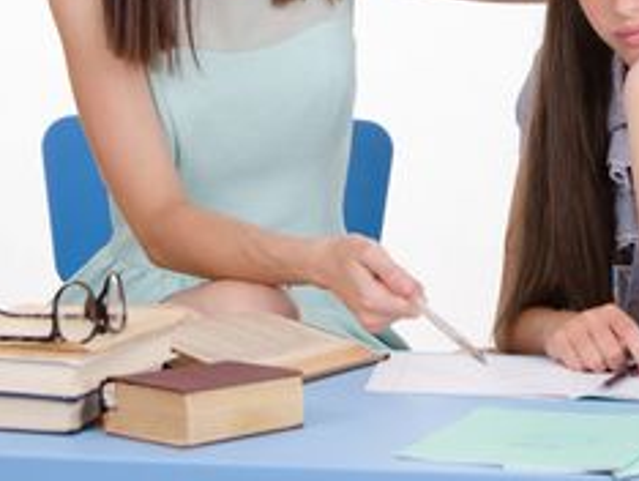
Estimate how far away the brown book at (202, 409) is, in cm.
195.1
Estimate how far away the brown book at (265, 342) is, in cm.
219.6
